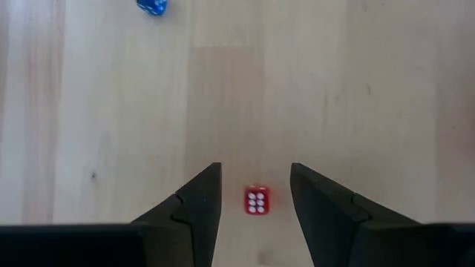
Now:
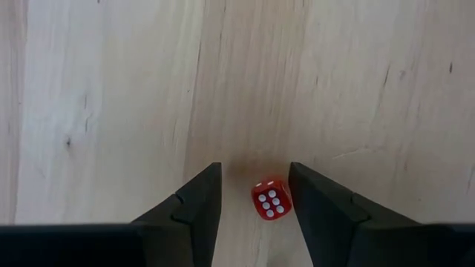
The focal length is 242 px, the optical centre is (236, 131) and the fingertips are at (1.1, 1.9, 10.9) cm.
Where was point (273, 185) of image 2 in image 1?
[259, 189]
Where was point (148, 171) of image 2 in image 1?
[156, 190]
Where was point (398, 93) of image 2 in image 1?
[336, 112]
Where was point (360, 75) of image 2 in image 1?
[307, 102]
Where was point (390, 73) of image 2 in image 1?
[328, 99]
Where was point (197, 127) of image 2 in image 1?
[191, 151]
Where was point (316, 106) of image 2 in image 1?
[279, 126]
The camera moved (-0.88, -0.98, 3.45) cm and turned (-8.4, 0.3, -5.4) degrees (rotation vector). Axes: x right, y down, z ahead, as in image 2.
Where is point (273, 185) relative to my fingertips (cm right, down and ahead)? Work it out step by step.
Match in image 1: (259, 189)
Lens distortion: small
Without the rotation = (259, 189) rotated by (8.4, -0.3, 5.4) degrees = (253, 154)
Parallax in y = 154 - 185 = -31 px
Pixels from centre = 154 - 131 = 23 px
Depth = (focal length · move down - pixels from centre · move ahead) / parallax = (242 · (-0.98) - 23 · 3.45) / (-31) = (-237.16 - 79.35) / (-31) = -316.51 / (-31) = 10.2 cm
Right of the camera = (x - centre x) · depth / focal length = (273 - 236) · 10.2 / 242 = 1.6 cm
Down from the camera = (y - centre y) · depth / focal length = (185 - 131) · 10.2 / 242 = 2.3 cm
From the fingertips = (right, down, depth) - fingertips = (1.6, 2.3, 10.2) - (1.1, 1.9, 10.9) = (0.5, 0.4, -0.7) cm
Between the fingers? yes
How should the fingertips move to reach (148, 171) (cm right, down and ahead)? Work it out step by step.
Match in image 1: (156, 190)
Lens distortion: small
Without the rotation = (156, 190) rotated by (8.4, -0.3, 5.4) degrees = (153, 146)
Parallax in y = 146 - 171 = -25 px
Pixels from centre = 146 - 131 = 15 px
Depth = (focal length · move down - pixels from centre · move ahead) / parallax = (242 · (-0.98) - 15 · 3.45) / (-25) = (-237.16 - 51.75) / (-25) = -288.91 / (-25) = 11.6 cm
Right of the camera = (x - centre x) · depth / focal length = (148 - 236) · 11.6 / 242 = -4.2 cm
Down from the camera = (y - centre y) · depth / focal length = (171 - 131) · 11.6 / 242 = 1.9 cm
From the fingertips = (right, down, depth) - fingertips = (-4.2, 1.9, 11.6) - (1.1, 1.9, 10.9) = (-5.3, 0.0, 0.7) cm
Between the fingers? no
